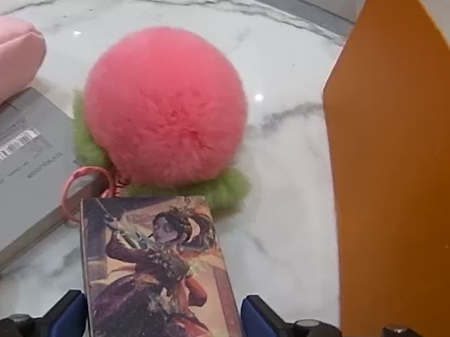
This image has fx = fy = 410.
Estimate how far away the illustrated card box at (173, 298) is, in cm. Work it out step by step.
Physical span ≈ 4.9 cm
Opposite edges: (89, 307), (233, 292)
Span in the image = √((233 − 89)² + (307 − 292)²) = 145 px
Depth = focal length × physical span ÷ span in the image = 410 × 4.9 ÷ 145 = 13.9 cm
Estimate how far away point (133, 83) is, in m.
0.163
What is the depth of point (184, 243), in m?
0.146
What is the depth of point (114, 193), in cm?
19.0
